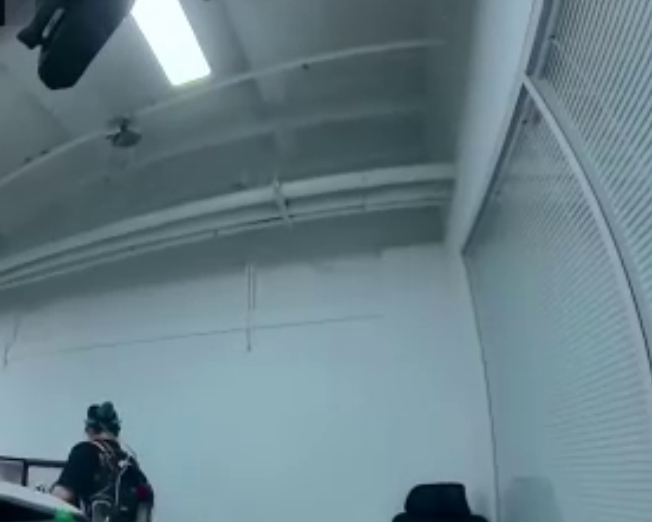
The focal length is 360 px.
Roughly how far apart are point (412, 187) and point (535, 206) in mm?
981

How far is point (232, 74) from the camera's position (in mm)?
2408

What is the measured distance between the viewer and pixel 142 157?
8.020 ft

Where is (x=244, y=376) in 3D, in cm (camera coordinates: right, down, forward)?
(-50.7, 72.1, 213.0)

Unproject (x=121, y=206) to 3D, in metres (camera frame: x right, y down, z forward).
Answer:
(-1.667, -0.538, 2.761)

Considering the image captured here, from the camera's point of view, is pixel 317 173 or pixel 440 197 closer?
pixel 440 197

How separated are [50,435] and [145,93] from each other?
2737 millimetres

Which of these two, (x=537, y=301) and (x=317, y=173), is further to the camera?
(x=317, y=173)

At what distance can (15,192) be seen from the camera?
8.632 ft

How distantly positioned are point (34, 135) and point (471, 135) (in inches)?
124.66

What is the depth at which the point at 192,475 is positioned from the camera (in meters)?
1.816

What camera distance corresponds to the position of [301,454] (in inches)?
73.12

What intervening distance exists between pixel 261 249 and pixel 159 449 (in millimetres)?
1595

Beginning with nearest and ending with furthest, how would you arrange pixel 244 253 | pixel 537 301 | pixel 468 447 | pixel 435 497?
pixel 537 301 → pixel 435 497 → pixel 468 447 → pixel 244 253

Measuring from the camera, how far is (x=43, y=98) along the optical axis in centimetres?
222.4

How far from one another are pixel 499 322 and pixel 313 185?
1196 mm

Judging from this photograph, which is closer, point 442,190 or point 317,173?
point 442,190

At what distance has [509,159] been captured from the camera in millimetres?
1444

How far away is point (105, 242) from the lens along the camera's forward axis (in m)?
2.239

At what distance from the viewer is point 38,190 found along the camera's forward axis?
101.47 inches

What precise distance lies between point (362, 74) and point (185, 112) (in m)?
1.234

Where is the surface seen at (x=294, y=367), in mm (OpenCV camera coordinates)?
(-186, 648, 2135)

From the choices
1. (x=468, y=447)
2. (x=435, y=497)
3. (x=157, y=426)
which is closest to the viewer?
(x=435, y=497)
